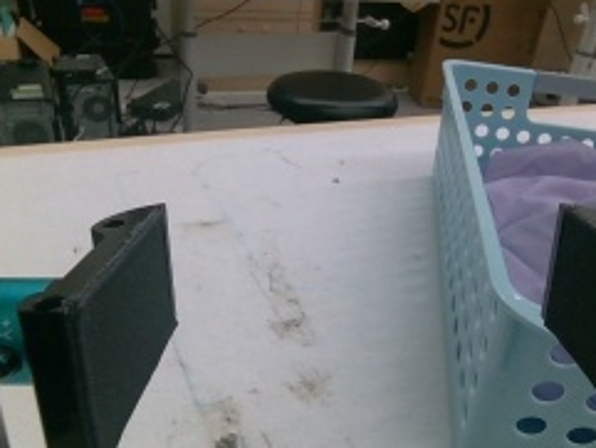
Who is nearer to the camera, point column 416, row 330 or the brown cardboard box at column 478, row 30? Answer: point column 416, row 330
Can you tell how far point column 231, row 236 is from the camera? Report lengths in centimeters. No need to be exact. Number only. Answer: 31
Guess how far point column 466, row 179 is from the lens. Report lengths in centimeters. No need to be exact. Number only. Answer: 22
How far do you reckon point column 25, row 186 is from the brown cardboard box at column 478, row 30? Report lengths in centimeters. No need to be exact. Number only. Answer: 258
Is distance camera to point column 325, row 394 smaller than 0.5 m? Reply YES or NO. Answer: YES
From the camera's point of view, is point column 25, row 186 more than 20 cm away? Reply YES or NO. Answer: YES
